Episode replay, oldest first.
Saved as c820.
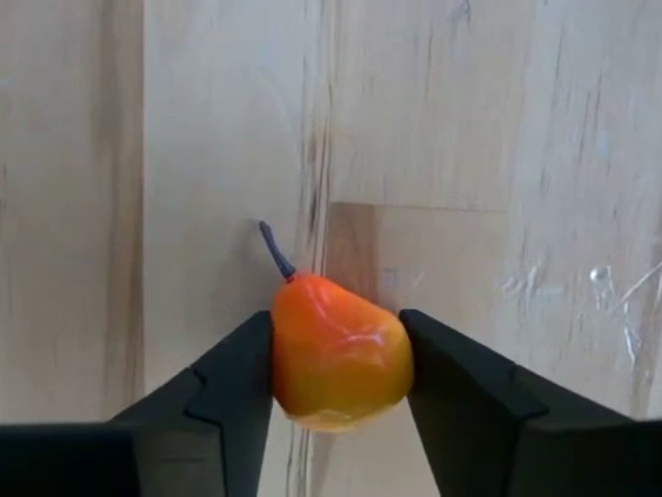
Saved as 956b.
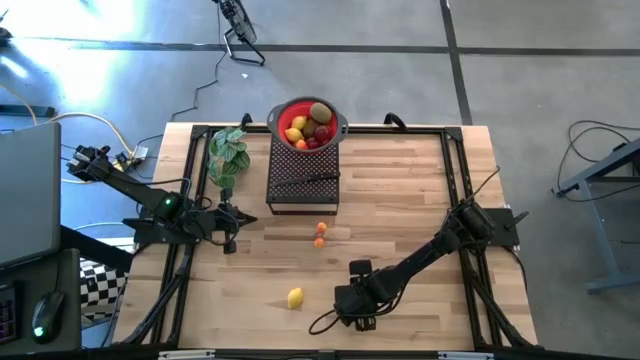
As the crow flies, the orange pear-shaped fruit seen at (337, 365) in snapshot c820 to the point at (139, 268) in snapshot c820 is 5.3 cm.
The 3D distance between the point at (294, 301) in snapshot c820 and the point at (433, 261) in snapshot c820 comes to 3.7 cm.
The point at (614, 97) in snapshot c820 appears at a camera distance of 10.8 cm.
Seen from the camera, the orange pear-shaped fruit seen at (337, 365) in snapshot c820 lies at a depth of 8.5 cm.
